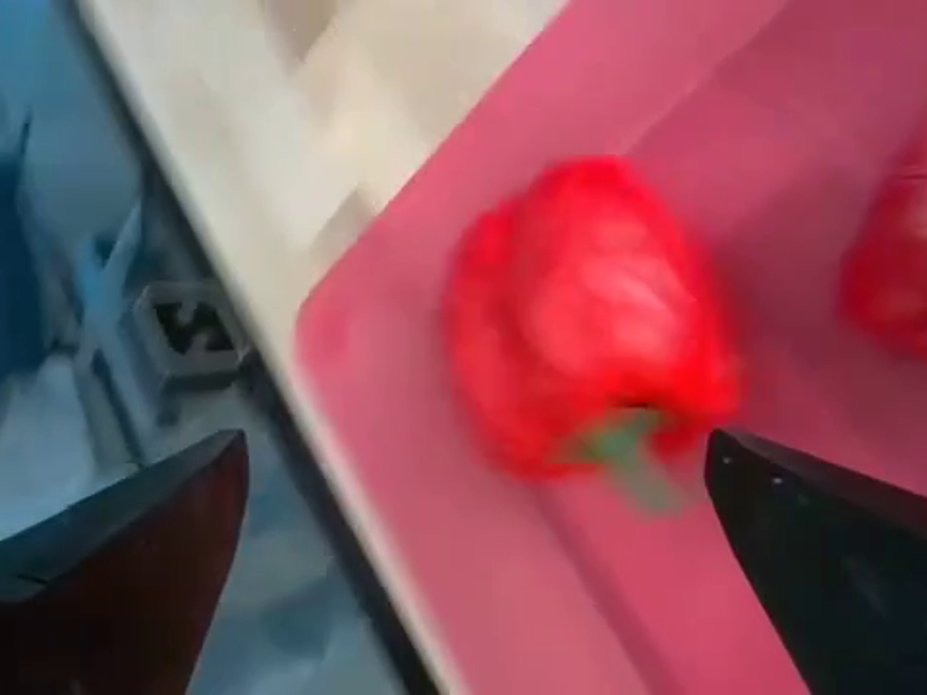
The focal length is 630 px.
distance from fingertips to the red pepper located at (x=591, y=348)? 53 mm
